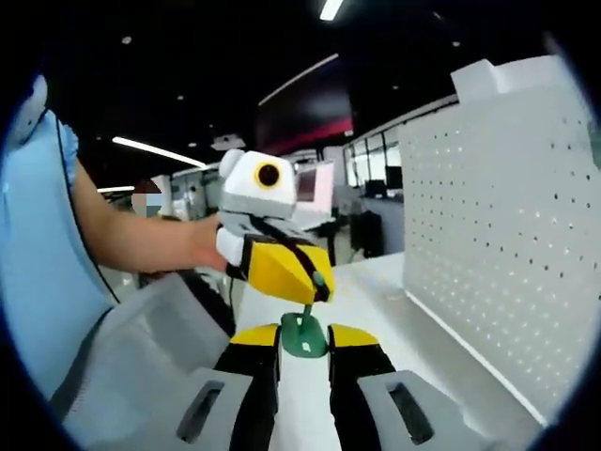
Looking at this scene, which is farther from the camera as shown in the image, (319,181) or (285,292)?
(319,181)

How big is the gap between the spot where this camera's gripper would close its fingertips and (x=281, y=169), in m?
0.140

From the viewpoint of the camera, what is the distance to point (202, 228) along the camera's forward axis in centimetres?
21.6

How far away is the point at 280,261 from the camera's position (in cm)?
10.3

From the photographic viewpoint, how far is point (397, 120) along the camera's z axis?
145.23 inches

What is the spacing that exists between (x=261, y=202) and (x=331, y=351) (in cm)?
15.0

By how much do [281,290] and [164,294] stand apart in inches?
10.41

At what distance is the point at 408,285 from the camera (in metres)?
0.396

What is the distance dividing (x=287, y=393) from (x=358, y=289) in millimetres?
316

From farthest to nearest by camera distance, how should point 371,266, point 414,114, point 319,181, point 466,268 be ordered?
1. point 414,114
2. point 319,181
3. point 371,266
4. point 466,268

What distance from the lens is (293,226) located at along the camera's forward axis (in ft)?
0.648

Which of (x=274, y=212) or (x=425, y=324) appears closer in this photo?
(x=274, y=212)

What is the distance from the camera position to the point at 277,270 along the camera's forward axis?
0.335 feet

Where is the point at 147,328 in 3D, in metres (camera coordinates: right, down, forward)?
(-0.215, 0.131, 0.187)

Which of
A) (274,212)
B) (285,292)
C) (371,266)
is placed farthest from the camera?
(371,266)

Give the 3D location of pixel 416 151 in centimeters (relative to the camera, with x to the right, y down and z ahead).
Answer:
(20.9, -15.2, 30.6)

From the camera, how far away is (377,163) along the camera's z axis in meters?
4.642

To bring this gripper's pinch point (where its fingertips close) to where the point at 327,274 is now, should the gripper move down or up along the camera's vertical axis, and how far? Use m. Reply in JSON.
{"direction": "up", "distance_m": 0.033}

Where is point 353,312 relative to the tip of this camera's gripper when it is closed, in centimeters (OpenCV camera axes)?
(9.3, 11.1, 25.9)

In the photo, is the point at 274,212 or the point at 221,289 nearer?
the point at 274,212

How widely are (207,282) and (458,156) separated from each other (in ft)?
4.028

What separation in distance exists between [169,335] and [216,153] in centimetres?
571.3

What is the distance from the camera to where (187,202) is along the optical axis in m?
4.863

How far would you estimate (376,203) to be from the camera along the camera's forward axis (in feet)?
8.269

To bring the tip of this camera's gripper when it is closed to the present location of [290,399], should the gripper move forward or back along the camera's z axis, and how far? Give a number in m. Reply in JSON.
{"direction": "forward", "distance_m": 0.073}

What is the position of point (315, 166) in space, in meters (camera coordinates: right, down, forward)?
(0.055, -0.304, 0.875)

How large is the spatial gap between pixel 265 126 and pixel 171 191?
5.213m
